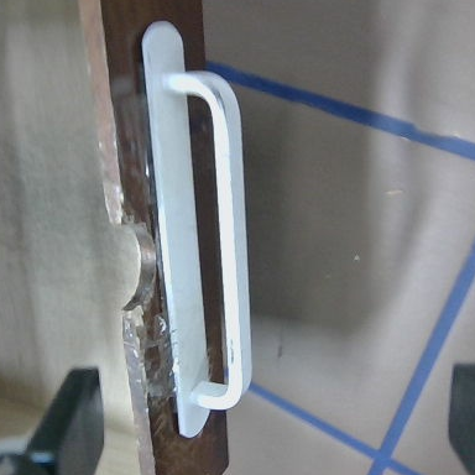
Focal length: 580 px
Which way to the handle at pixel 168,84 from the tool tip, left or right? left
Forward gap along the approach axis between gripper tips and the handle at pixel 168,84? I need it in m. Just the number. 0.10
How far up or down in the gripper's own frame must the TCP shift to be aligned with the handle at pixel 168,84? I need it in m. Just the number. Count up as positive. 0.08
